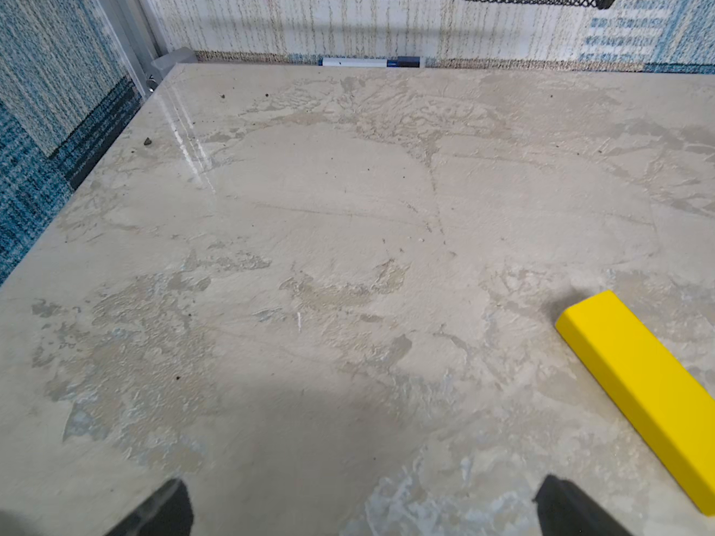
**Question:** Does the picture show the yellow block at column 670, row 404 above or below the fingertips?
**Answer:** Above

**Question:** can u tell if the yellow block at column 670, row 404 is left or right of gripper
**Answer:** Right

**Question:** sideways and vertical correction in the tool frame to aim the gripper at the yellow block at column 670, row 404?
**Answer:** Right by 127 millimeters and down by 24 millimeters

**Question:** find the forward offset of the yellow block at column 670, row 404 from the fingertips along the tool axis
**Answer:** 58 millimeters

